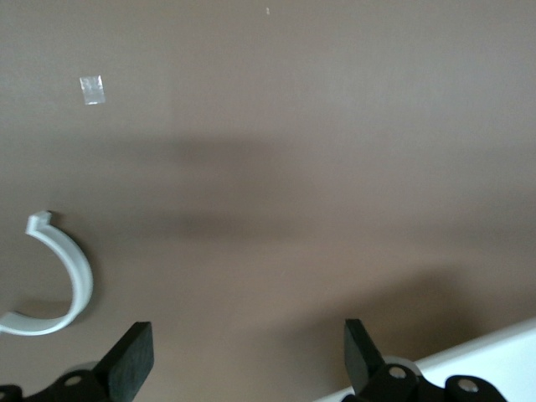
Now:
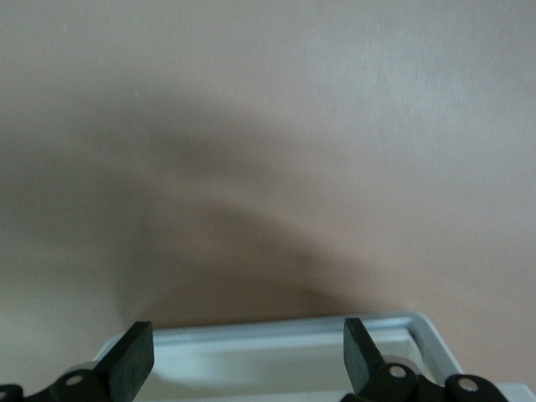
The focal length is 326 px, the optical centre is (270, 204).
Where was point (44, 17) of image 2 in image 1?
[272, 271]
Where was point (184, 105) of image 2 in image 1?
[356, 290]
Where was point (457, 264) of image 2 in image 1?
out of view
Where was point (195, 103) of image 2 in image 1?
[362, 287]
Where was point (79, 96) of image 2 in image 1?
[295, 302]
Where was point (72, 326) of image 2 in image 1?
out of view
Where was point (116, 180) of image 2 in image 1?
[323, 338]
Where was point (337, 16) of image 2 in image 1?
[429, 226]
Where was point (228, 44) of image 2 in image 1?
[374, 255]
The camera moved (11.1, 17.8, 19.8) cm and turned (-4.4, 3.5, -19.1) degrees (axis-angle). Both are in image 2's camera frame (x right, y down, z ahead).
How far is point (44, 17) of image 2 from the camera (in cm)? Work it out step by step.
In image 1: (272, 271)
Lens distortion: small
Corrected for the turn = (272, 271) rotated by (4.4, -3.5, 19.1) degrees = (235, 240)
Parallax in y = 240 - 17 = 223 px
Pixels from centre = 240 - 204 = 36 px
Depth = (focal length × move down - pixels from centre × move ahead) / parallax = (326 × 17.8 - 36 × 19.8) / 223 = (5802.8 - 712.8) / 223 = 5090 / 223 = 22.8 cm
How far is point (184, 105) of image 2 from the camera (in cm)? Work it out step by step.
In image 1: (356, 290)
Lens distortion: small
Corrected for the turn = (356, 290) rotated by (4.4, -3.5, 19.1) degrees = (306, 283)
Parallax in y = 283 - 105 = 178 px
Pixels from centre = 283 - 204 = 79 px
Depth = (focal length × move down - pixels from centre × move ahead) / parallax = (326 × 17.8 - 79 × 19.8) / 178 = (5802.8 - 1564.2) / 178 = 4238.6 / 178 = 23.8 cm
